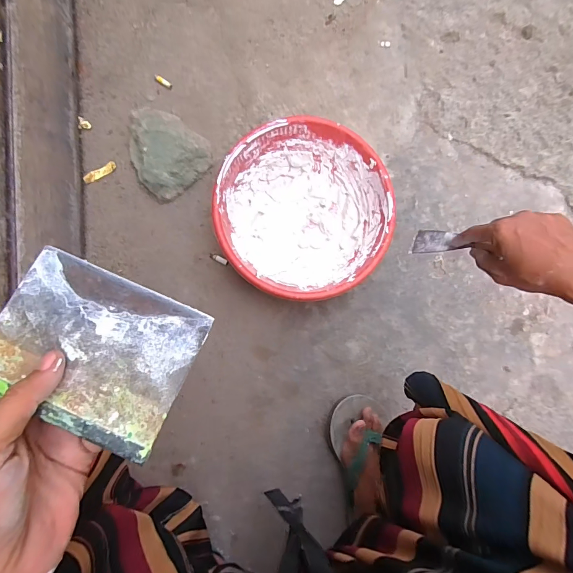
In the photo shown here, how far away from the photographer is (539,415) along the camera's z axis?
24.10 inches

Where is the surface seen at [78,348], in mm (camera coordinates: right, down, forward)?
(-123, 36, 210)

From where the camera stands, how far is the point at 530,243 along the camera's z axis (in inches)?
13.01

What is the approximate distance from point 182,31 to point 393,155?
16.85 inches

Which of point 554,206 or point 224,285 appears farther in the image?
point 554,206

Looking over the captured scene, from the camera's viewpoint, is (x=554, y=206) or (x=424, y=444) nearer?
(x=424, y=444)

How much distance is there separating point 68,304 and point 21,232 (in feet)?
1.208

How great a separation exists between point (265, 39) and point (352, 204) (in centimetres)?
33.9

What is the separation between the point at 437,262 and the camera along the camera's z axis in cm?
61.7

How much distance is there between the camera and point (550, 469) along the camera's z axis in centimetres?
25.4

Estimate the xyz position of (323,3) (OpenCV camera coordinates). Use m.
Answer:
(0.068, -0.513, 0.643)

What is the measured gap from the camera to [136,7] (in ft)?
2.012

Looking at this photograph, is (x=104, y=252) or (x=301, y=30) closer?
(x=104, y=252)

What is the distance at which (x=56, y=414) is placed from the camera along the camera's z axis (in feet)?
0.653

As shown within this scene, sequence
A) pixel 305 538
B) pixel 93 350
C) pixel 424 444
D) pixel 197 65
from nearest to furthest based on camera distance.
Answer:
pixel 93 350 → pixel 424 444 → pixel 305 538 → pixel 197 65

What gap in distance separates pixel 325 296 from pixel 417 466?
0.787ft

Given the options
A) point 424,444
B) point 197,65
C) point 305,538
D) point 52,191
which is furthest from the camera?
point 197,65

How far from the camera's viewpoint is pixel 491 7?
0.668 metres

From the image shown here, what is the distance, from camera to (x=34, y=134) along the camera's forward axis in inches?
19.67

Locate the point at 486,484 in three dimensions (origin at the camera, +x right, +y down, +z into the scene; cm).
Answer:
(15.0, 15.0, 26.8)

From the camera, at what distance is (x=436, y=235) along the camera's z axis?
47.3 cm

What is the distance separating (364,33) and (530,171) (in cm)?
39.2

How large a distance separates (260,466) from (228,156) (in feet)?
1.566
